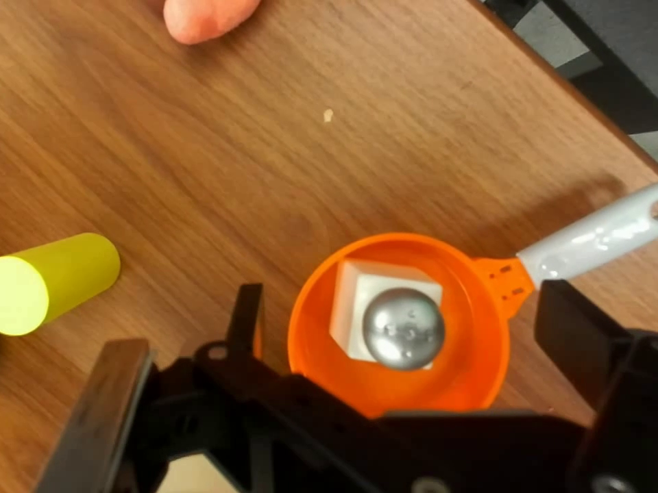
Which object has the greater depth, the bottle at pixel (404,329) or the surface at (557,422)? The bottle at pixel (404,329).
What's the camera's distance to the surface at (460,220)? 22.6 cm.
How far does the camera sit from the surface at (221,190)? 23.2 cm.
Depth-wise, the surface at (296,257) or the surface at (537,464): which comes first? The surface at (537,464).
What is the Euclidean distance between the pan at pixel (477,309) and the surface at (445,160)? 6.6 cm.
Work out how far the pan at pixel (477,309) is from the camera's viewpoint. 22.0 cm.
Give me the depth of the surface at (445,160). 22.3 cm.
